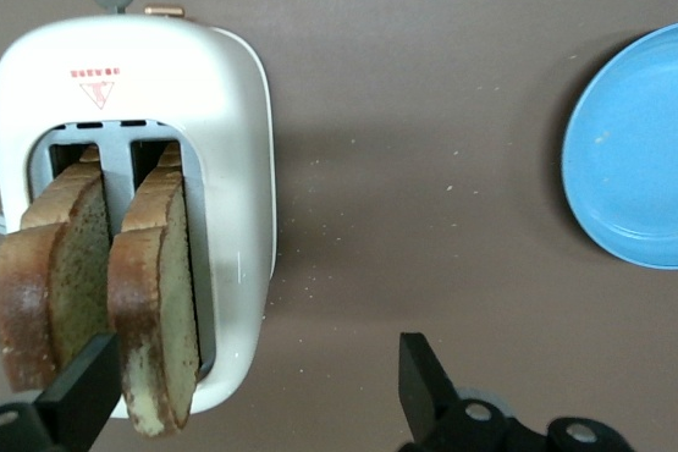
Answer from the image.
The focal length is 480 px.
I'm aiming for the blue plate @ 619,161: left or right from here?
right
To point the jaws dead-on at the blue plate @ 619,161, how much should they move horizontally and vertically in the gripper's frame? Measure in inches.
right 10.9 inches, up 1.8 inches
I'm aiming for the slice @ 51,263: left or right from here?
left
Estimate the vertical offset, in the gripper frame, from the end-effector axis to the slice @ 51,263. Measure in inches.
up 0.9 inches
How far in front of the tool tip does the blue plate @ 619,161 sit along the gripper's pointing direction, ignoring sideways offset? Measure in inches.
8.8 inches
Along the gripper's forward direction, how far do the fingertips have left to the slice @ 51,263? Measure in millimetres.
19 millimetres
